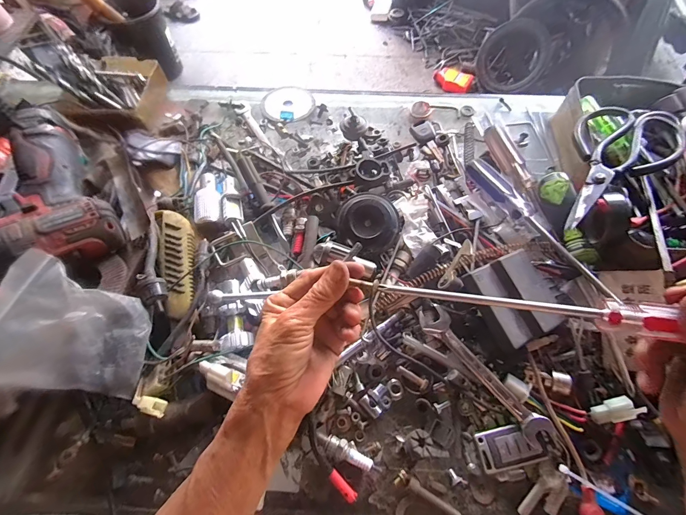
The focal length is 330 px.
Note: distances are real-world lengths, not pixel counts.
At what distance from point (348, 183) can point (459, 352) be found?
0.226 metres

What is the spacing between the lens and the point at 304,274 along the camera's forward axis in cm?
27.2

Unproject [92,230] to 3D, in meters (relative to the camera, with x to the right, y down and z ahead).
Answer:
(-0.231, -0.025, 0.304)

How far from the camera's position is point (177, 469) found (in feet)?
0.890

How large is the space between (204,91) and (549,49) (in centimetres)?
223.0

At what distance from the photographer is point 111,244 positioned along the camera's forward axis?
12.48 inches

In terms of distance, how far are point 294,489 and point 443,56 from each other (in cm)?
235.3

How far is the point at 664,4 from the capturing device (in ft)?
5.244

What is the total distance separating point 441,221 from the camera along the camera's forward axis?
14.91 inches

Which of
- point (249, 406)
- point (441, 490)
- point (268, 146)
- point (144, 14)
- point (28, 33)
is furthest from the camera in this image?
point (144, 14)

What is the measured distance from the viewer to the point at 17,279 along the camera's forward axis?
0.246 m

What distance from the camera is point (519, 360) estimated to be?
31.2cm

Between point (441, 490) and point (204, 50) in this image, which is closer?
point (441, 490)

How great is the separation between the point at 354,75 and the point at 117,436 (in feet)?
6.830

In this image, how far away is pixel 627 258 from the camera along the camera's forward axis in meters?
0.322

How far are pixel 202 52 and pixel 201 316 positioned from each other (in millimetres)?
2323

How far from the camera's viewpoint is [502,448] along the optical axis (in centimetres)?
28.4

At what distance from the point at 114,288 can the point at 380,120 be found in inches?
15.14

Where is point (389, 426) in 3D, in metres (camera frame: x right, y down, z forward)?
(0.043, 0.155, 0.302)

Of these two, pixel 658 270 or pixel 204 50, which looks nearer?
pixel 658 270

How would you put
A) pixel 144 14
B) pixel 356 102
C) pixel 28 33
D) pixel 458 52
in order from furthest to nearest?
pixel 458 52 > pixel 144 14 > pixel 28 33 > pixel 356 102

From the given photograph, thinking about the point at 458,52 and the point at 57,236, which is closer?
the point at 57,236

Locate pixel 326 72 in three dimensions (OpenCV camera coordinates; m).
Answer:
(-0.094, -1.059, 1.885)
